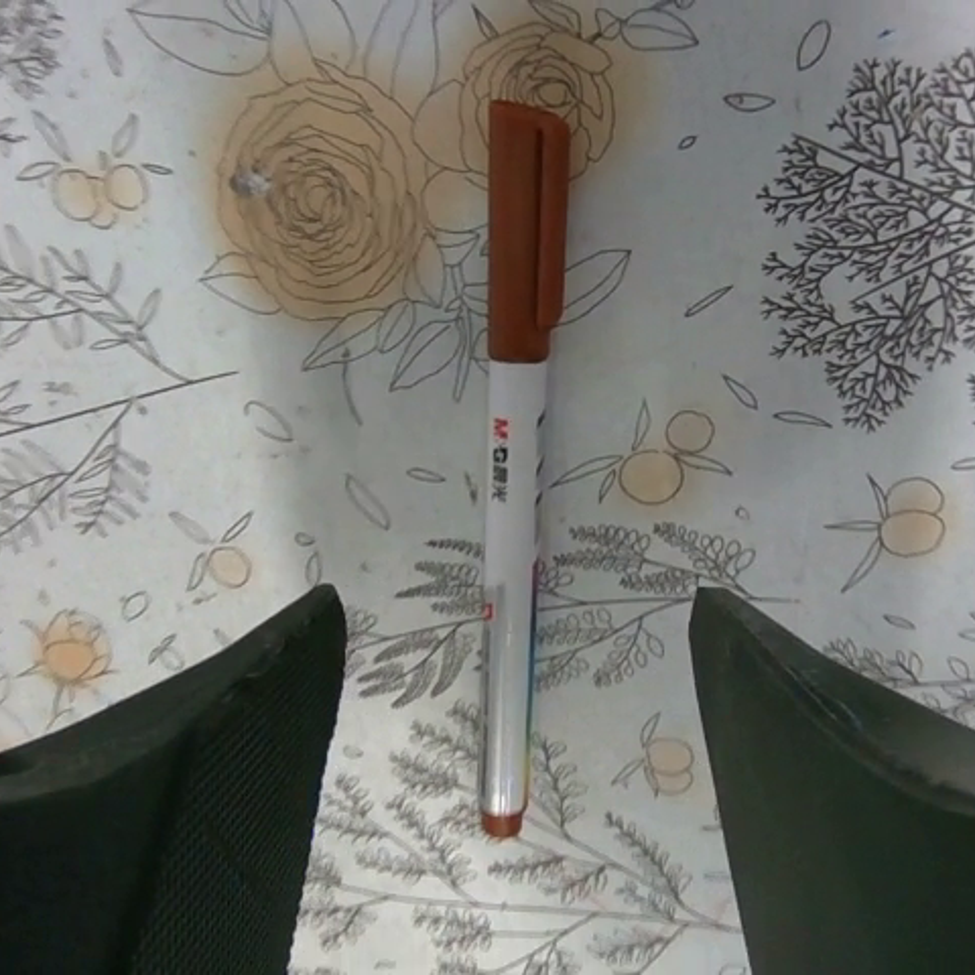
How far does the hand have to reach forward to get level with the reddish-brown cap at (x=527, y=131)?
(A) 5.2 cm (B) 3.6 cm
Answer:
A
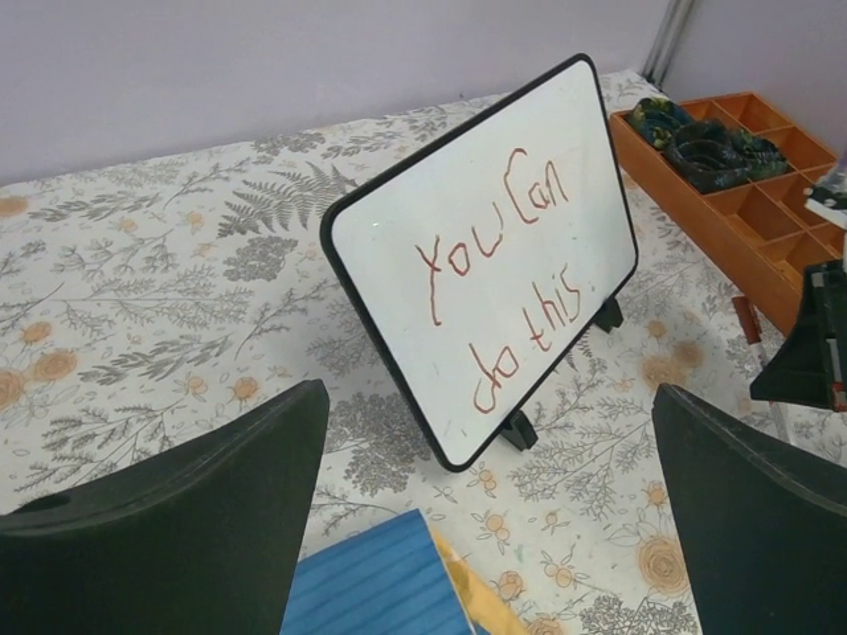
How far does the hand have to reach forward to get level with the whiteboard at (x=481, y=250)?
(A) 14.5 cm (B) 21.4 cm
Answer:
B
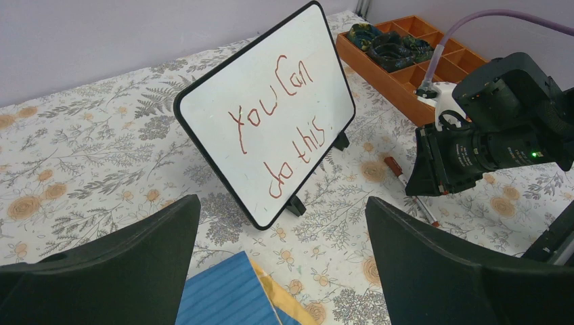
How far does the hand have to reach forward to get level with the whiteboard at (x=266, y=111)?
(A) 10.5 cm (B) 21.8 cm
Answer:
B
